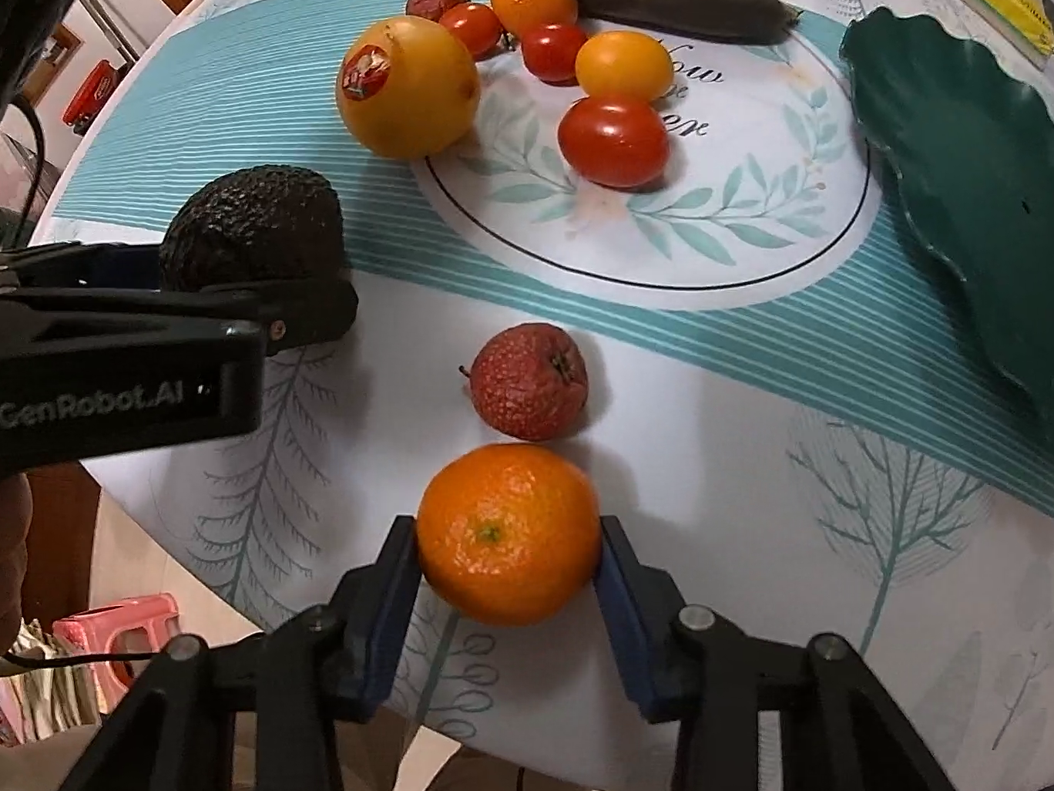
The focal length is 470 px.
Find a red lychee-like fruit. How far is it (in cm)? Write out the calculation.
Position in the image: (529, 380)
Endpoints: (511, 327), (546, 442)
Size in the image = √((546 - 511)² + (442 - 327)²) = 120 px
Actual size ≈ 3.0 cm
Distance = focal length × actual size / size in the image = 470 × 3.0 / 120 = 11.8 cm
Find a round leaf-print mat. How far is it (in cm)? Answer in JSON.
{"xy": [736, 214], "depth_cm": 13.6}
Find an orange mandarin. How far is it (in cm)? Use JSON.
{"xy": [508, 534], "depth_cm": 9.9}
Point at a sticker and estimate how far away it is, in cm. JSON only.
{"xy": [365, 74], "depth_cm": 11.9}
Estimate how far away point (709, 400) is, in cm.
12.8
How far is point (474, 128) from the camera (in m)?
0.162
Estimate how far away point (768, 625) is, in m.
0.112
